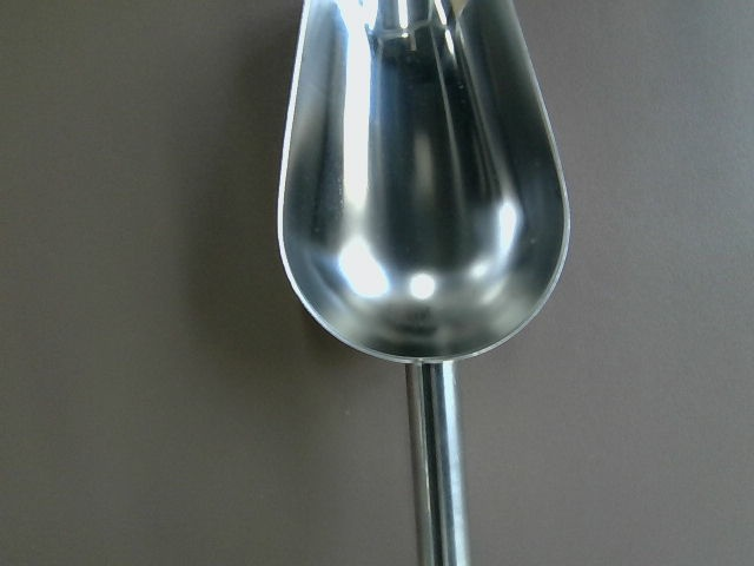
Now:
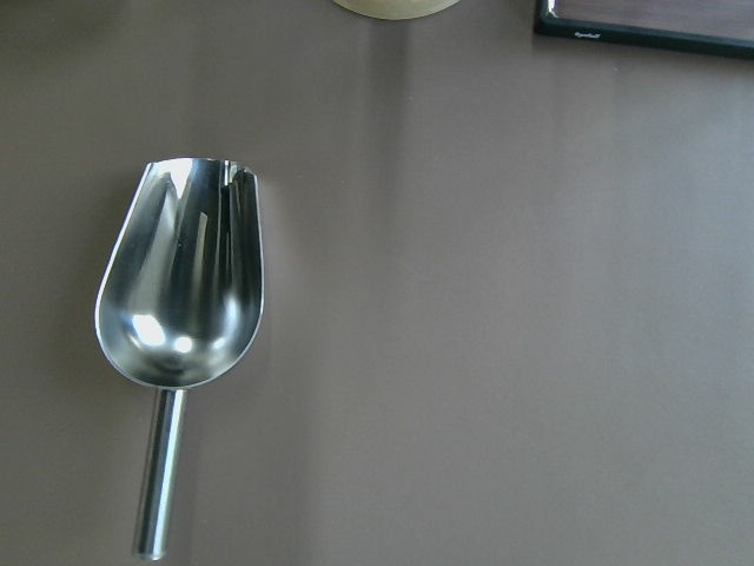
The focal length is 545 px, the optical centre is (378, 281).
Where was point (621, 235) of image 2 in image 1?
out of view
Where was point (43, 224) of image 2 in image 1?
[146, 131]
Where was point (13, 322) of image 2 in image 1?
[129, 292]
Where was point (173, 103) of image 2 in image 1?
out of view
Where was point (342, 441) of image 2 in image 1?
[667, 404]
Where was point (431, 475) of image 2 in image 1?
out of view
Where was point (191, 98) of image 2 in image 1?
out of view
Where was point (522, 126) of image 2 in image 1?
out of view
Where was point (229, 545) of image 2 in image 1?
out of view
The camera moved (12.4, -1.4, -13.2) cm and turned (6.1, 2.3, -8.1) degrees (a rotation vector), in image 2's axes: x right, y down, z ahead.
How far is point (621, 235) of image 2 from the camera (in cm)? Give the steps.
Same point in image 1: out of view, so can't triangulate
Depth ≈ 35.4 cm
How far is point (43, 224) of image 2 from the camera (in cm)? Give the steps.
Same point in image 1: (146, 131)
Lens distortion: small
With the camera's turn undone = (146, 131) rotated by (-6.1, -2.3, 8.1) degrees = (146, 158)
Disparity in x = 146 - 43 = 103 px
Pixels from centre = 146 - 378 = -232 px
Depth = (focal length · move right - pixels from centre · move ahead) / disparity = (545 · 12.4 - (-232) · (-13.2)) / 103 = (6758 - 3062.4) / 103 = 3695.6 / 103 = 35.9 cm
